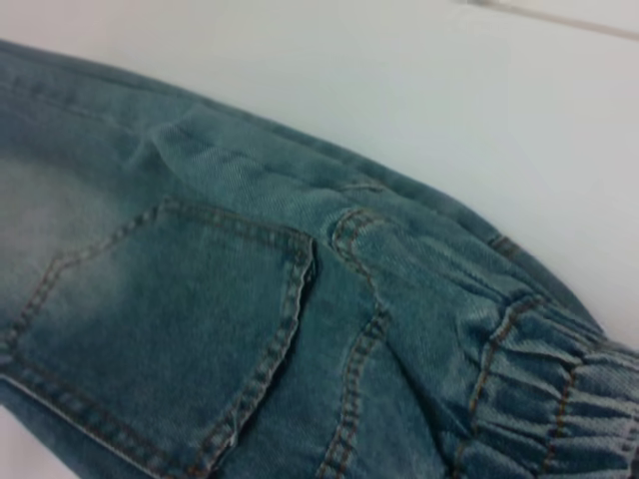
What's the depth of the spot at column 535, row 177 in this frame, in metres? It's about 0.283 metres away.
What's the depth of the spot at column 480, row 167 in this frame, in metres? It's about 0.292 metres away.
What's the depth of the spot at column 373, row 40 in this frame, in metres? It's about 0.344 metres away.
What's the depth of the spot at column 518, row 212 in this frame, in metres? It's about 0.277 metres away.
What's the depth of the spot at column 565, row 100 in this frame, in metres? It's about 0.298 metres away.
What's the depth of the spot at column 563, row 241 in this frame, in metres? It's about 0.266 metres away.
